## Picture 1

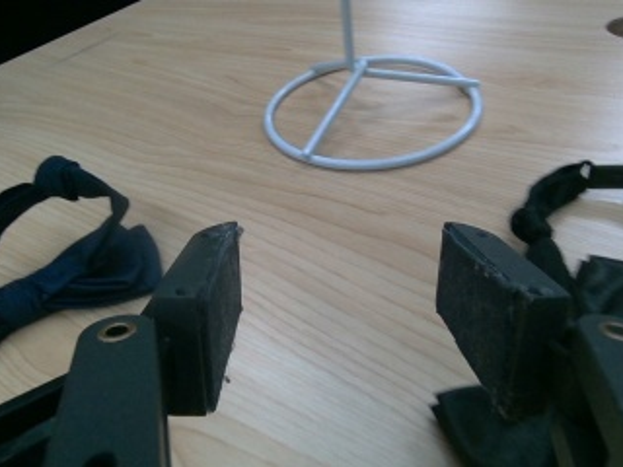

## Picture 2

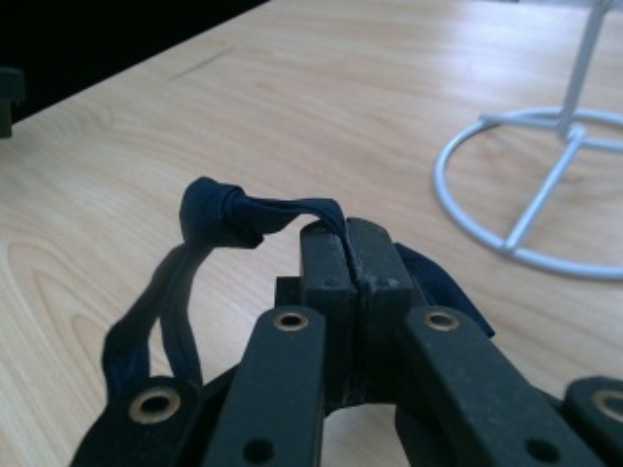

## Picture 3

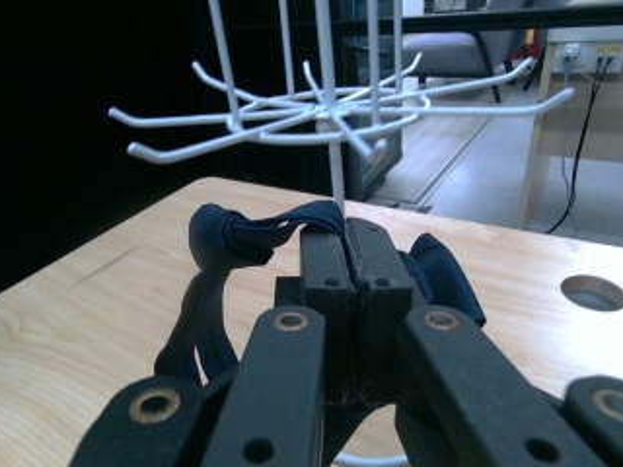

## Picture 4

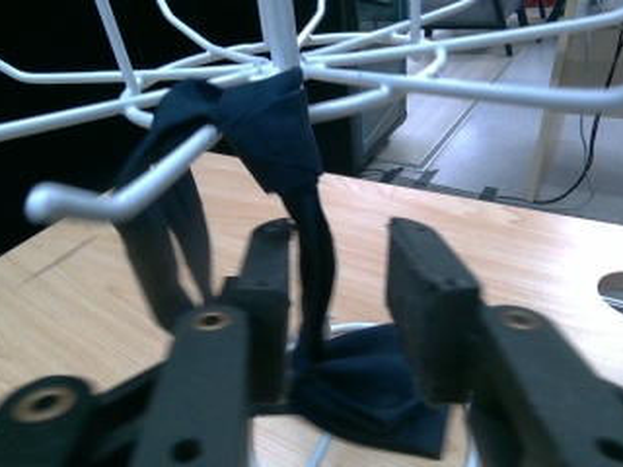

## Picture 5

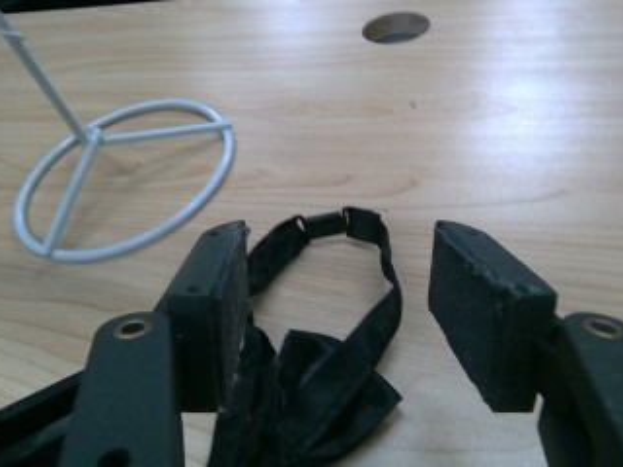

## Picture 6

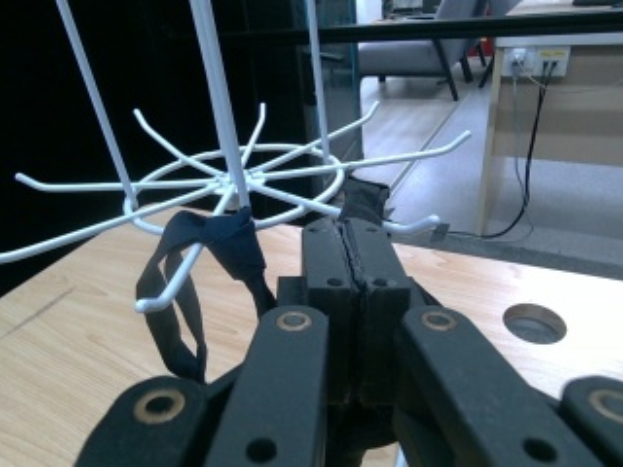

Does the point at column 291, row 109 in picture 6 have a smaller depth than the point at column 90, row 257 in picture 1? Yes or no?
no
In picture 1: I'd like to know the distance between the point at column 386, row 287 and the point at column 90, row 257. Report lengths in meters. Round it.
0.13
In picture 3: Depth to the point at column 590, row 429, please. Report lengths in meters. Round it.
0.05
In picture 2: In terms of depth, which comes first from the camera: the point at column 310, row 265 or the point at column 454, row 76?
point at column 310, row 265
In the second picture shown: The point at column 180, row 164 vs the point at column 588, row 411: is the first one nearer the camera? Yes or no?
no
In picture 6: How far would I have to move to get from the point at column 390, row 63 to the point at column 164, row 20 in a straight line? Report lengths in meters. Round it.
2.07
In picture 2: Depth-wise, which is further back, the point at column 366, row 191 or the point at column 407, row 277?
point at column 366, row 191
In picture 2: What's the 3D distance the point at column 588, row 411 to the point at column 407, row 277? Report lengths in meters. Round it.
0.04
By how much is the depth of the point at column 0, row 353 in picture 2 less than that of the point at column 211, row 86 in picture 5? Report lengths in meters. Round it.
0.11
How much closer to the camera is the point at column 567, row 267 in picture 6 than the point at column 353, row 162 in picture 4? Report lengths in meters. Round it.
0.25
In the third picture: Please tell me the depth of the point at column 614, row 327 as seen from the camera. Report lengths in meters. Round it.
0.33
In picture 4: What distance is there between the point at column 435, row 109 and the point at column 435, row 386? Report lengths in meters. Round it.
2.32
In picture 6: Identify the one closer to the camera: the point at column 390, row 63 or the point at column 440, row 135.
point at column 440, row 135
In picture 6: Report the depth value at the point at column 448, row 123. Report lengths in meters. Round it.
2.62
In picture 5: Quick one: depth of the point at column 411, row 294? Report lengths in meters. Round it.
0.17
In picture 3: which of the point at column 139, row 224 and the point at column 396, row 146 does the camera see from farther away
point at column 396, row 146
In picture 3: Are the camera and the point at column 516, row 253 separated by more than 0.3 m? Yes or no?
yes
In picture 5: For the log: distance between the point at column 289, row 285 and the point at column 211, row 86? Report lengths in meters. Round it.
0.19
